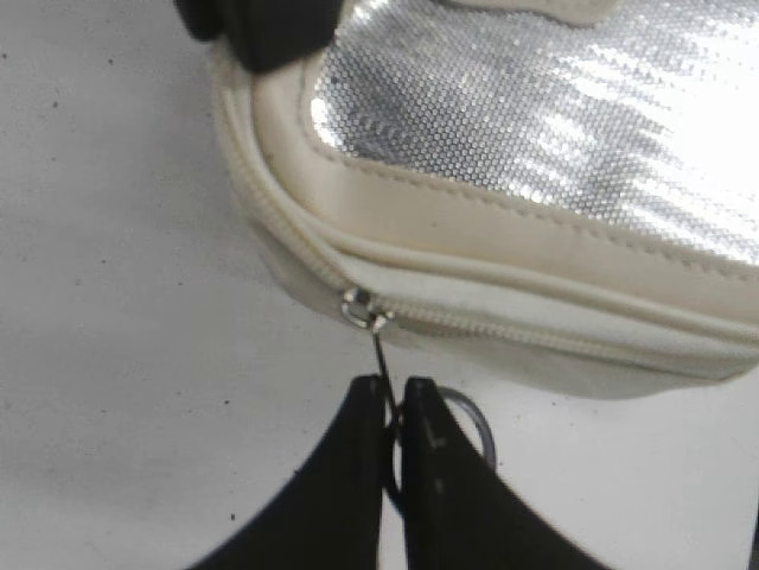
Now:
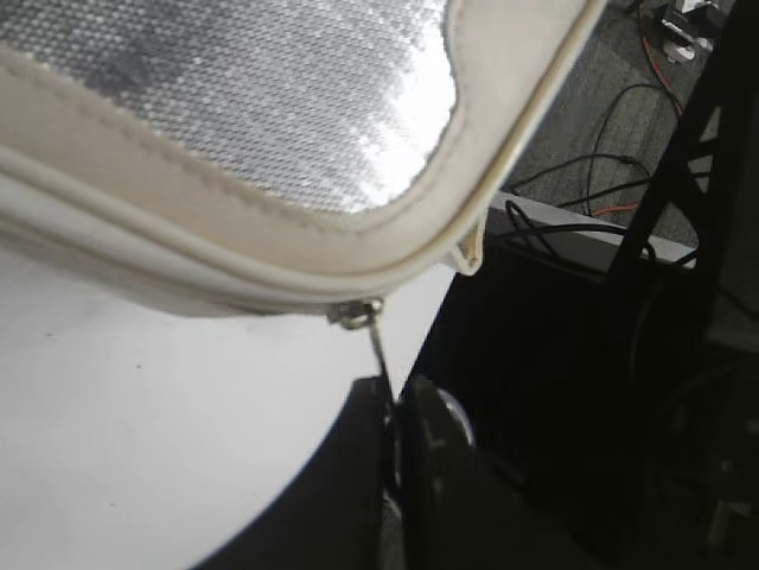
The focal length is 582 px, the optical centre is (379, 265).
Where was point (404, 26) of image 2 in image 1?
out of view
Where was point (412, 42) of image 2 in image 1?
out of view
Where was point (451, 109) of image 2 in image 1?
out of view
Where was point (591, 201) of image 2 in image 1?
out of view
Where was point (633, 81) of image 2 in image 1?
out of view
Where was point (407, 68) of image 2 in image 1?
out of view
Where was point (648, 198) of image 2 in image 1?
out of view
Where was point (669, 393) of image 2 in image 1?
out of view
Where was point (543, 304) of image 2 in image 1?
out of view
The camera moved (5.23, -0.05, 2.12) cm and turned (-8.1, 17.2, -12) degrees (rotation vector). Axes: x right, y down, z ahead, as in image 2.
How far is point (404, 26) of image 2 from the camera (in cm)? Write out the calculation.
Same point in image 1: out of view, so can't triangulate
Estimated depth ≈ 11.2 cm
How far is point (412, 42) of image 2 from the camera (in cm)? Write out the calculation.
Same point in image 1: out of view, so can't triangulate
Estimated depth ≈ 11.3 cm
